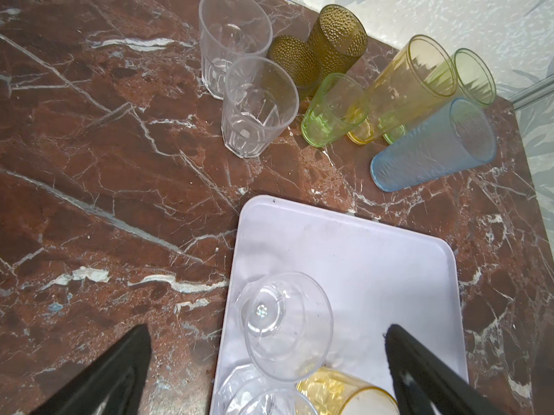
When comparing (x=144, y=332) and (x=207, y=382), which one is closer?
(x=144, y=332)

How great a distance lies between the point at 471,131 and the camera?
304 mm

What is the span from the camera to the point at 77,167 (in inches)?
9.78

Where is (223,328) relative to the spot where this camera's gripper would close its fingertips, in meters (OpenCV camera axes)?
(-0.056, 0.075, 0.164)

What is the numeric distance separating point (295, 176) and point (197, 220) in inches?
6.04

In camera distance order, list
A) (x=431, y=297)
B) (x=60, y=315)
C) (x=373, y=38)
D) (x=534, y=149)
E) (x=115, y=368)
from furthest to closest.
1. (x=534, y=149)
2. (x=373, y=38)
3. (x=431, y=297)
4. (x=60, y=315)
5. (x=115, y=368)

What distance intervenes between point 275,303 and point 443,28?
64.0cm

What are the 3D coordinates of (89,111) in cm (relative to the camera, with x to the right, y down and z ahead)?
(-21.9, -10.4, 26.5)

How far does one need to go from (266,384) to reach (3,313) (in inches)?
10.28

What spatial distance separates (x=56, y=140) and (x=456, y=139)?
0.448m

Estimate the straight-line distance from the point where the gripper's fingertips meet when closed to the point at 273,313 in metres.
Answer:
0.202

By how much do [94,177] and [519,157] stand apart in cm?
89.0

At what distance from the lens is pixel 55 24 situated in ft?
0.896

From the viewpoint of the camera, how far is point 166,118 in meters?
0.297

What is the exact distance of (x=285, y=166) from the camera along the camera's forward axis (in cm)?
34.7

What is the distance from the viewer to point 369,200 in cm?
39.1

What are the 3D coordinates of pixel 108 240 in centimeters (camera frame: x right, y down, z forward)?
(-18.0, 3.3, 24.4)

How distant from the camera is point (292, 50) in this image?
1.006 feet

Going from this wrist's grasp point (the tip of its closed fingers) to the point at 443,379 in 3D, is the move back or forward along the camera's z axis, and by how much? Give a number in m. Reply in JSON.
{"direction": "back", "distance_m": 0.025}

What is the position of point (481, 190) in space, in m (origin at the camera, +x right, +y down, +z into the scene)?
(0.438, -0.035, 0.514)

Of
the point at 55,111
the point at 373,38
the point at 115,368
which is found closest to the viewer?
the point at 115,368

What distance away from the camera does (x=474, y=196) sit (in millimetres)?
501

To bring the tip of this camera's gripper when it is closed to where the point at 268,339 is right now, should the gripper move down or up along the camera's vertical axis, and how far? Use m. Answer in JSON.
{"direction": "down", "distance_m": 0.095}

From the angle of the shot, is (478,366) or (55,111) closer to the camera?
(55,111)

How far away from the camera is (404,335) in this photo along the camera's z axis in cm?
8.7

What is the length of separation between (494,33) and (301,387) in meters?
0.754

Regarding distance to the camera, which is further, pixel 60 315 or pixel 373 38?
pixel 373 38
